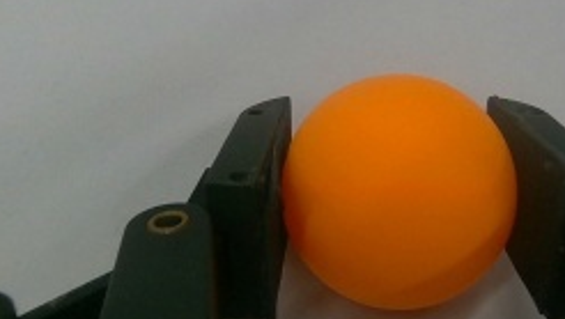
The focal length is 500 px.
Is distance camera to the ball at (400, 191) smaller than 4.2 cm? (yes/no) no
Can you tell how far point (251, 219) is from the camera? 7.3 cm
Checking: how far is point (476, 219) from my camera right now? 6.6 cm
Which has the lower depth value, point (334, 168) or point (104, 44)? point (334, 168)
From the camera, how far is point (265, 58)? 12.8 cm
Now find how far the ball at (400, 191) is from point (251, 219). 2.2 cm
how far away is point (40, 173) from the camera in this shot 11.9 cm
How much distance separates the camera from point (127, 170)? 11.7 cm
